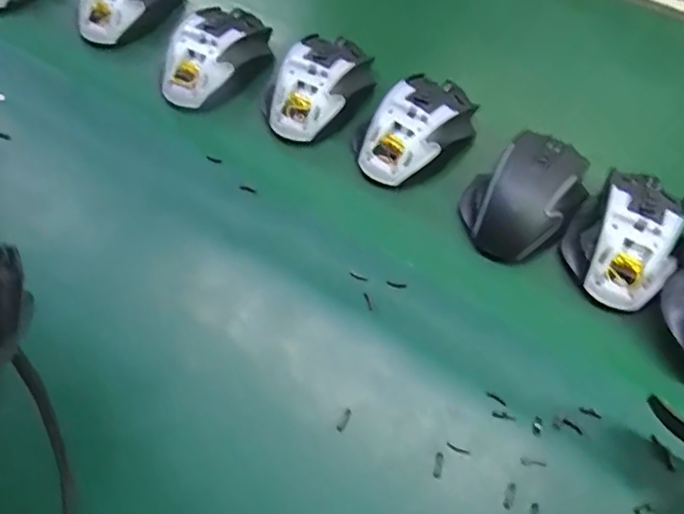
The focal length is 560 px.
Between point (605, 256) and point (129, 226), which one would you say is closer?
point (605, 256)

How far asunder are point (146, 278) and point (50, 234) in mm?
93

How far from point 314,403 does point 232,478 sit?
63 mm

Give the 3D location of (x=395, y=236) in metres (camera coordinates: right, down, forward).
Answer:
(0.039, -0.015, 0.407)

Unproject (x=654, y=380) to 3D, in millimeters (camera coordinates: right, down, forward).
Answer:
(201, 79, 361)

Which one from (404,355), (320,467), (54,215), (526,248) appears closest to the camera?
(320,467)

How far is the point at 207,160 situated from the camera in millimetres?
439

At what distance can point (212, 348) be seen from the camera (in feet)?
1.209

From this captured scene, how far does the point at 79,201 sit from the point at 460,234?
29.7cm

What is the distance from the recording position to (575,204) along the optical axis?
1.367 feet

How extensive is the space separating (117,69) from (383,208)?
11.28 inches

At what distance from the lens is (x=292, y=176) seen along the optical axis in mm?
439

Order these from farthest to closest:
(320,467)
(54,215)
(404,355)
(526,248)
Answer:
(54,215), (526,248), (404,355), (320,467)

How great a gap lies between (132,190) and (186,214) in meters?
0.050

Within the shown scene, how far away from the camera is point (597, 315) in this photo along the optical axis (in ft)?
1.265

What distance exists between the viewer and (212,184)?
43.8cm

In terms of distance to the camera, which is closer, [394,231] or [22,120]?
[394,231]

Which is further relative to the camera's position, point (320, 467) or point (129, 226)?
point (129, 226)

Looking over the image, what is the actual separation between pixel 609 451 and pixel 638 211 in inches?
6.40

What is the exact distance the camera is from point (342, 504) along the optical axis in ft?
1.033

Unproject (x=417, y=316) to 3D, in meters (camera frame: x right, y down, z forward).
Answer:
(0.050, 0.039, 0.374)

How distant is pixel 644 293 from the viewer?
0.380m

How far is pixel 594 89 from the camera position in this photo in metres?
0.682
